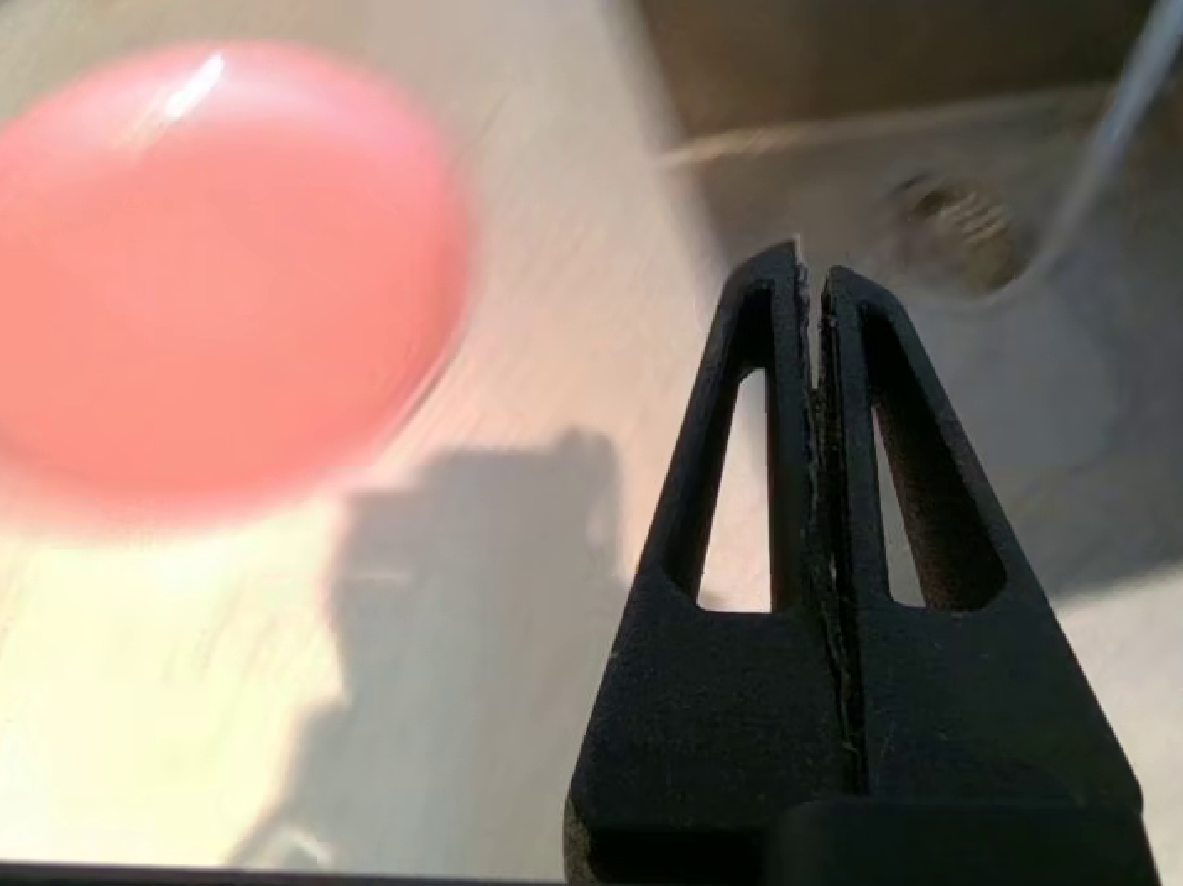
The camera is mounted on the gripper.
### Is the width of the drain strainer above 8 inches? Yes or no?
No

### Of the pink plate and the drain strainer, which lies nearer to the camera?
The pink plate

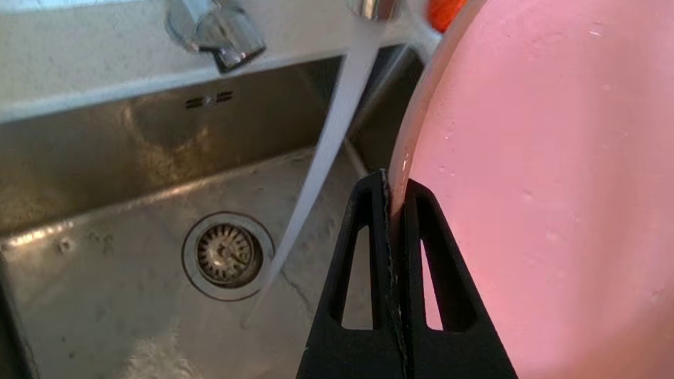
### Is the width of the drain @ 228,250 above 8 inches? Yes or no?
No

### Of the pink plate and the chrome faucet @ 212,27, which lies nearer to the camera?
The pink plate

